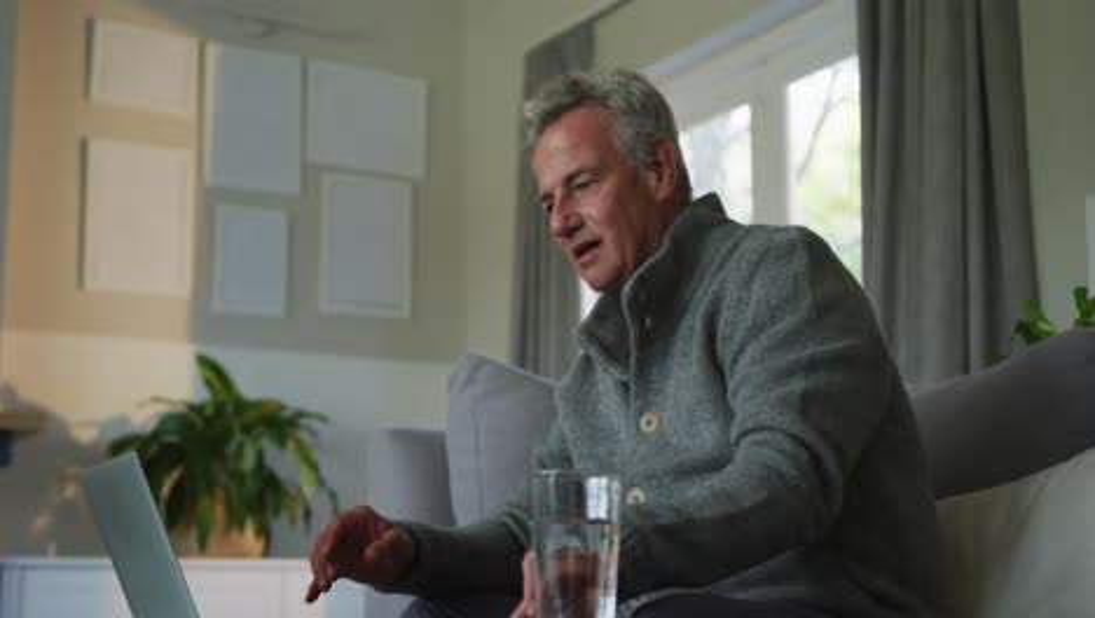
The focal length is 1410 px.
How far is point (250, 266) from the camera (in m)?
4.879
